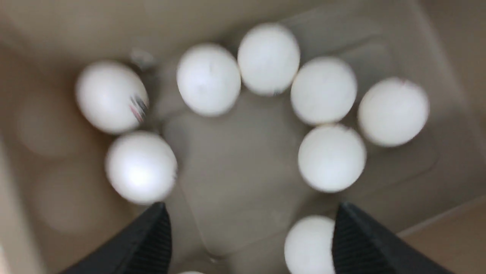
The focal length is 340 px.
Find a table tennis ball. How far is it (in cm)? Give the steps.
Position in the image: (393, 105)
Endpoints: (377, 144), (408, 81)
Size in the image = √((408 - 377)² + (144 - 81)²) = 70 px
True size ≈ 4.4 cm
Distance from the camera = focal length × true size / size in the image = 340 × 4.4 / 70 = 21.4 cm
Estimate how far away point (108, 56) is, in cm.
21.6
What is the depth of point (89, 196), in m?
0.190
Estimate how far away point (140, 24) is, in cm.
20.1
